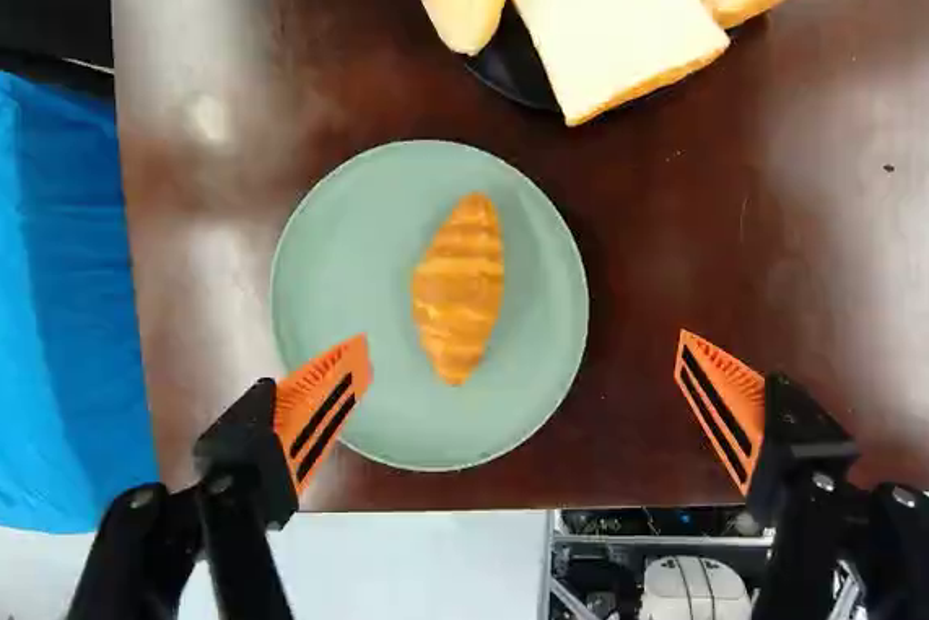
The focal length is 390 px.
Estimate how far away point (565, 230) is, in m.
0.281
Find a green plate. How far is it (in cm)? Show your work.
Pixel: (350, 248)
Edge pixels: (331, 173), (532, 432)
Size in pixels = √((532 - 331)² + (432 - 173)²) = 328 px
Actual size ≈ 25.8 cm
Distance = focal length × actual size / size in pixels = 390 × 25.8 / 328 = 30.7 cm
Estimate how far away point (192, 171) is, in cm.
33.8
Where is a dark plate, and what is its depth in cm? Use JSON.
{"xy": [506, 65], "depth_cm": 29.6}
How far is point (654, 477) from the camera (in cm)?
30.1
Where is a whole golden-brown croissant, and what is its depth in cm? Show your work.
Pixel: (459, 277)
Edge pixels: (457, 202), (457, 383)
Size in pixels = 383 - 202 = 181 px
Actual size ≈ 13.3 cm
Distance = focal length × actual size / size in pixels = 390 × 13.3 / 181 = 28.7 cm
